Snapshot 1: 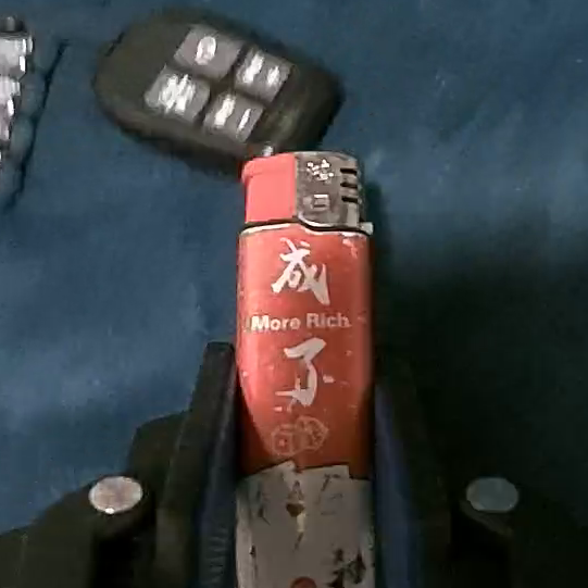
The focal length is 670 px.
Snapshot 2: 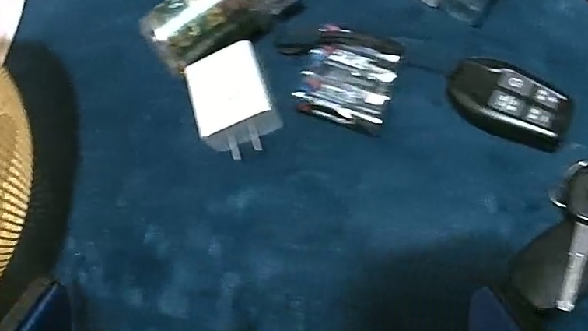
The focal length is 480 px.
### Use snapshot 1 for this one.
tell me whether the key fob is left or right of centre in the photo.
left

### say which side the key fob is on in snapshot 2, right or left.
right

